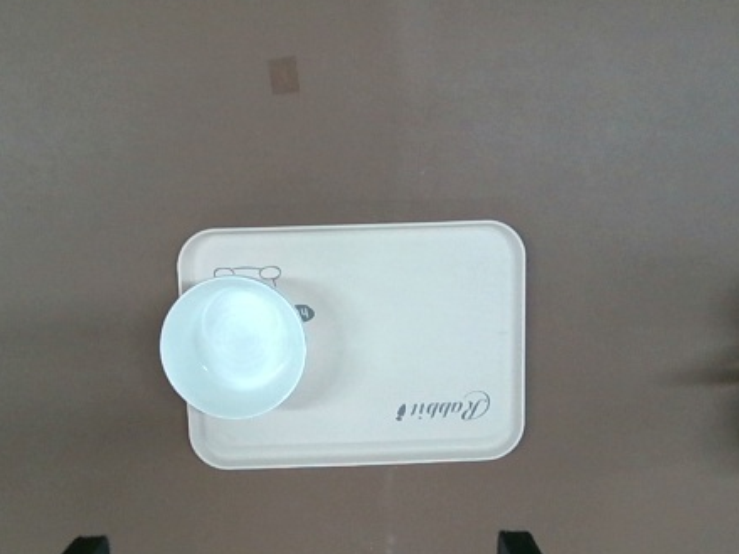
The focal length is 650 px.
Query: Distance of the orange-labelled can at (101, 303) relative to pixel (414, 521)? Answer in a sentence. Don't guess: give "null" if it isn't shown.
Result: null
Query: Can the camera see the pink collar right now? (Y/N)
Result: N.
Query: how far pixel (271, 468) from pixel (42, 63)
Tell me briefly.
Result: Around 40.9 cm, point to point.
Query: distance from camera to the tray at (443, 325)? Answer in a sentence. Don't guess: give "null" if it isn't shown.
Result: I'd say 58.9 cm.
